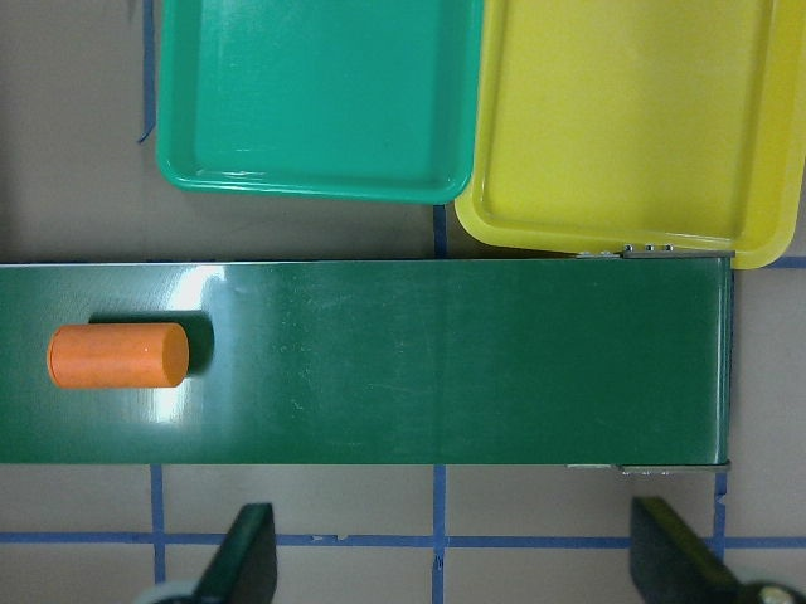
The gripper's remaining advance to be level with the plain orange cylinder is 24.1 cm.
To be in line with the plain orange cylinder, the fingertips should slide 22.3 cm left.
